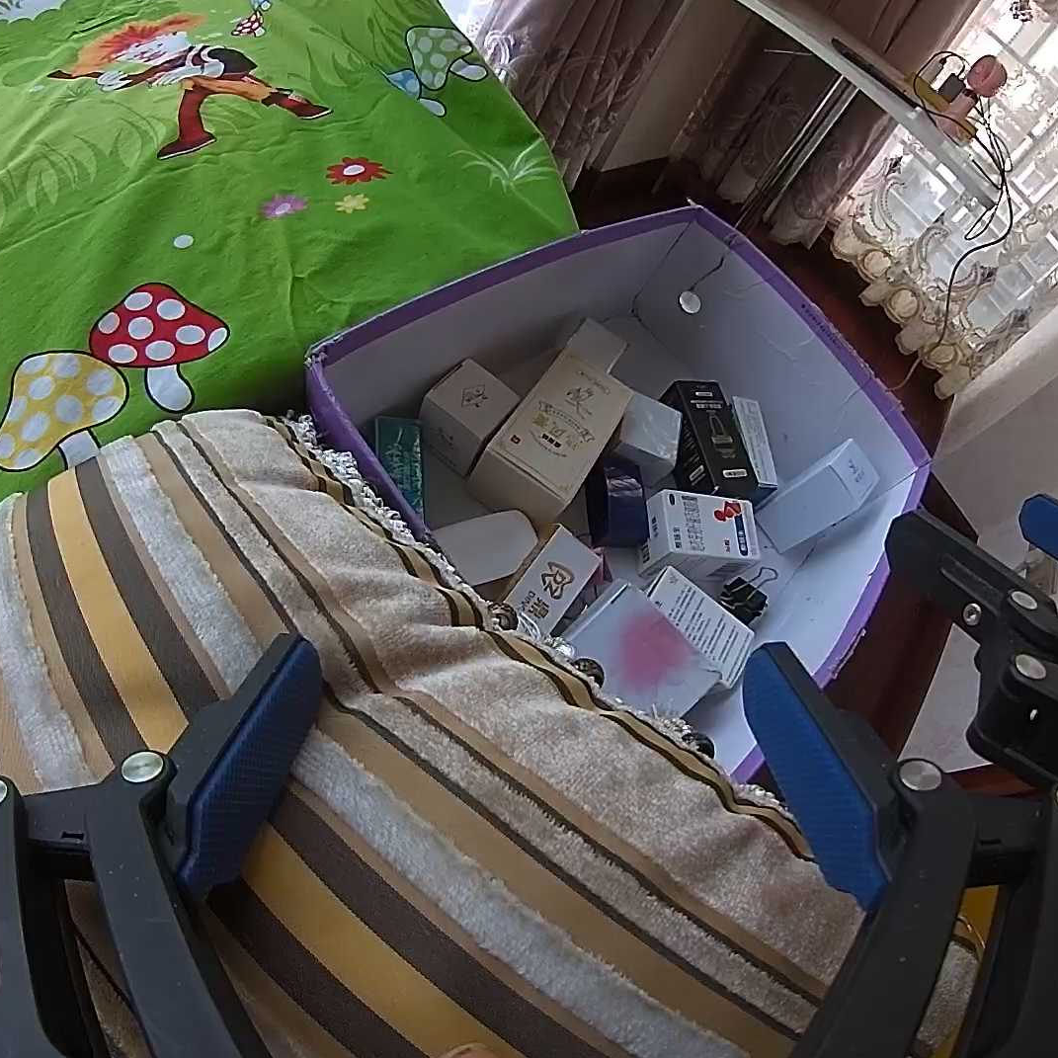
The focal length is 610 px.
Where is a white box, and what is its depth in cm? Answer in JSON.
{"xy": [471, 403], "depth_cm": 32.9}
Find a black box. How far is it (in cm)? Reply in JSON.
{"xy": [713, 460], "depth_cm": 37.7}
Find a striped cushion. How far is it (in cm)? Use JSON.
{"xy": [488, 857], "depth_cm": 8.2}
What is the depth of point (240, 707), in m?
0.08
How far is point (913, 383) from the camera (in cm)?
144.5
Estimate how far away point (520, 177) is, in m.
0.34
